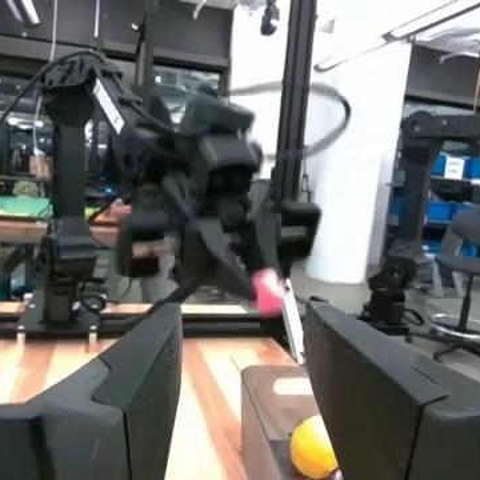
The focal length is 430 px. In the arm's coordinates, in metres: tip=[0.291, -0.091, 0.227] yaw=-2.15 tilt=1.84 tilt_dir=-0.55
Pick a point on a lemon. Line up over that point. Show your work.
Lemon: pixel (312, 455)
Where the gripper would land: below the image
Gap right in the image ≈ 0.105 m
Gap up in the image ≈ 0.263 m
Image right, in the arm's axes = (cos(yaw), sin(yaw)) = (cos(-2.15), sin(-2.15)) = (-0.547, -0.837)
Image up, in the arm's axes = (-sin(yaw), cos(yaw)) = (0.837, -0.547)
Move = gap right × image right + gap up × image up = 0.105 × (-0.547, -0.837) + 0.263 × (0.837, -0.547) = (0.163, -0.232) m
Goal = tip + move = (0.291, -0.091) + (0.163, -0.232) = (0.454, -0.323) m
Length of the move = √(0.163² + (-0.232)²) = 0.284 m
Lined up before moving (within 0.02 m)? 0.284 ≥ 0.02, so no
